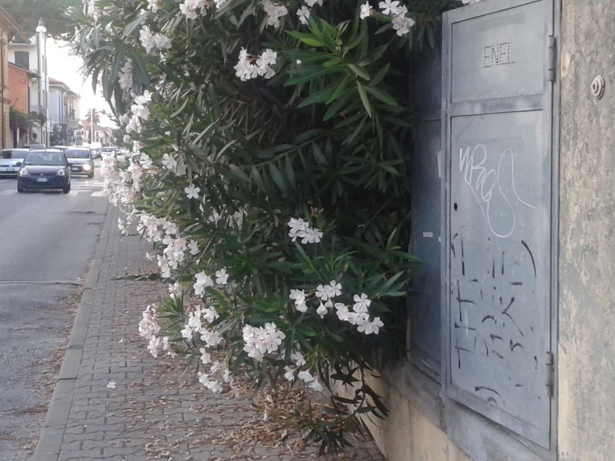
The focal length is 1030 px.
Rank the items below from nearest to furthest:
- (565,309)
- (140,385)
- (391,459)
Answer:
(565,309), (391,459), (140,385)

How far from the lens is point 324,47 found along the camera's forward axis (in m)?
4.55

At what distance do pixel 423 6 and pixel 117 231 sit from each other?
16282 mm

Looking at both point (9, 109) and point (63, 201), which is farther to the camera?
point (9, 109)

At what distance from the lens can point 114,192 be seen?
783cm

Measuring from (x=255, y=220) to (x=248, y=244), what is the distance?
0.51ft

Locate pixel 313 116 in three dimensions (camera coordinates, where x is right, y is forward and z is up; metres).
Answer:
(0.03, 5.05, 0.56)

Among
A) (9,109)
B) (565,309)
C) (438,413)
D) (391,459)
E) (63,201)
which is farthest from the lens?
(9,109)

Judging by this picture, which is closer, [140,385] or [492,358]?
[492,358]

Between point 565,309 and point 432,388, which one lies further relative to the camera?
point 432,388

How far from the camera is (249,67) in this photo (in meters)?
4.81

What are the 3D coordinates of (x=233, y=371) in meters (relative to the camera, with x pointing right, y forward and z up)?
(-0.41, 5.62, -0.77)

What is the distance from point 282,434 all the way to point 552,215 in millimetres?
3194

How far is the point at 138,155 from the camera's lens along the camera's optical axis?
20.0ft

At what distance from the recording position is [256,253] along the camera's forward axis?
5120 mm

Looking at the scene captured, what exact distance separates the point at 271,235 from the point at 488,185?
1.45m

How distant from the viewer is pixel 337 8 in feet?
16.4

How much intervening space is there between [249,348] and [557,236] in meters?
1.74

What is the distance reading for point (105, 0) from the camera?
18.7 feet

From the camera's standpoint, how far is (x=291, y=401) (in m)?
7.01

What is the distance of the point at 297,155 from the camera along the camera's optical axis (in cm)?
505

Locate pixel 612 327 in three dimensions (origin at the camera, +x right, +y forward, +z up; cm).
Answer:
(93, 320, -29)

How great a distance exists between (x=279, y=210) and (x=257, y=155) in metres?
0.35
